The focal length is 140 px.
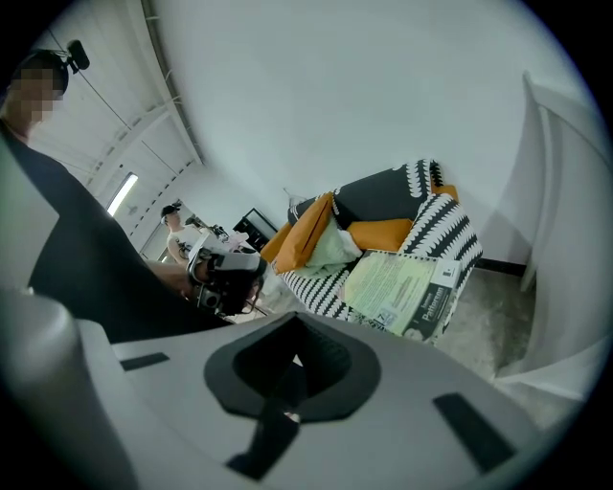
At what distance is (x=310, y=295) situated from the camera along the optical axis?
0.809 m

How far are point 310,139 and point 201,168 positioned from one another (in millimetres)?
3301

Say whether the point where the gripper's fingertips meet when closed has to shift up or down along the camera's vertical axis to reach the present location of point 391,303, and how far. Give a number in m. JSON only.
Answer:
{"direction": "down", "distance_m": 0.059}

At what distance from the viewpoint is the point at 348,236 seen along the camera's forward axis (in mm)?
737

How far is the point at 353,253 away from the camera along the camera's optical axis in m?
0.697

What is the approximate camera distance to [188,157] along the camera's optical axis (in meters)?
2.201

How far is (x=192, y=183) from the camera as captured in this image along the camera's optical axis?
2.744 metres

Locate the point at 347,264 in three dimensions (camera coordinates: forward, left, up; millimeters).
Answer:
(741, -248, -94)

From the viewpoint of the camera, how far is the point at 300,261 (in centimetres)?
73.9

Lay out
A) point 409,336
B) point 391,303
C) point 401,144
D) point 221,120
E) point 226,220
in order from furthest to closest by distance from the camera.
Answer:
1. point 226,220
2. point 221,120
3. point 401,144
4. point 391,303
5. point 409,336

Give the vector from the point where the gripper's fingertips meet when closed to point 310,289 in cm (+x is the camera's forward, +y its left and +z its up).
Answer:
(73.1, -7.0, -20.0)

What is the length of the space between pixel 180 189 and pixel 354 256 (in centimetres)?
387.5

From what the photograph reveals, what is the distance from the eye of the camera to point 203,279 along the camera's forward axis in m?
0.214

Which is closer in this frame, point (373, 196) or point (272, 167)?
point (373, 196)

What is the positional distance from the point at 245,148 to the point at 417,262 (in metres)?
1.662

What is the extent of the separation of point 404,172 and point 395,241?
0.884 ft

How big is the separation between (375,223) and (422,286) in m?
0.474

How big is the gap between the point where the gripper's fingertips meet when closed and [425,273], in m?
0.282

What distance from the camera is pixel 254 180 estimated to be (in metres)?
1.799

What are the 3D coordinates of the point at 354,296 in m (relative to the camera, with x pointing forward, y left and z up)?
(0.327, -0.132, -0.119)

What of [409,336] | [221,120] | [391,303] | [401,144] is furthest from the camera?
[221,120]

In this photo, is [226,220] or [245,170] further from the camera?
[226,220]

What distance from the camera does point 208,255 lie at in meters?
0.217

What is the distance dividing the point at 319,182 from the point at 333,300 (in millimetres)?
774

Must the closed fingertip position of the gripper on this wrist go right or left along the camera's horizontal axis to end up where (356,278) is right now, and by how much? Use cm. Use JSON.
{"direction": "right", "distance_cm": 15.4}

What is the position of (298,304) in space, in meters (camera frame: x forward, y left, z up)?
(1.685, 0.021, -0.702)

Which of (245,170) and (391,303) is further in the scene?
(245,170)
